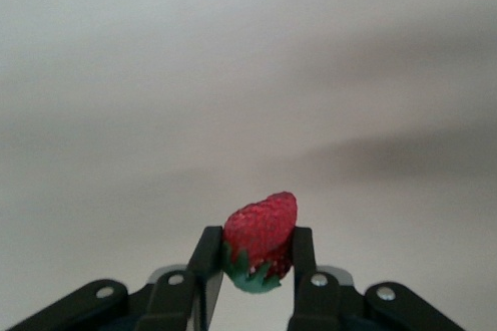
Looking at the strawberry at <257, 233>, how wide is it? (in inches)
1.0 in.
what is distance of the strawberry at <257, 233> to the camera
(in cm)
14.3 cm.
